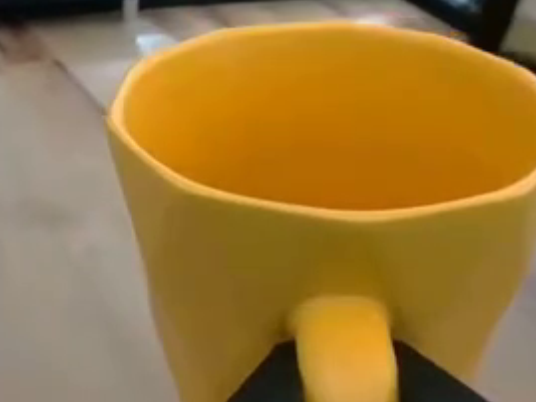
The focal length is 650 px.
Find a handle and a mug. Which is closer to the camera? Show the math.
Handle: pixel (337, 321), depth ~ 9.6 cm
Mug: pixel (341, 150), depth ~ 17.2 cm
Comparison: 9.6 < 17.2
Answer: handle
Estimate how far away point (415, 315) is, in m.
0.107
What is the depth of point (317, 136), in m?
0.172
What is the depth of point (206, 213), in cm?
10.1
